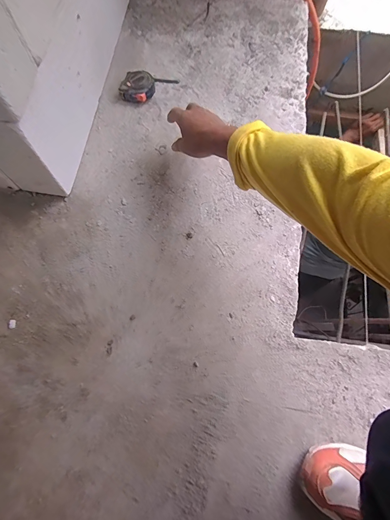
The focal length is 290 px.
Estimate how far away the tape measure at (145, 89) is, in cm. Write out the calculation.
Opposite edges: (118, 90), (179, 82)
True size ≈ 14.1 cm
Size in the image = sqrt((179 - 118)^2 + (90 - 82)^2) = 62 px
Distance from the camera = focal length * true size / size in the image = 290 * 14.1 / 62 = 66.0 cm
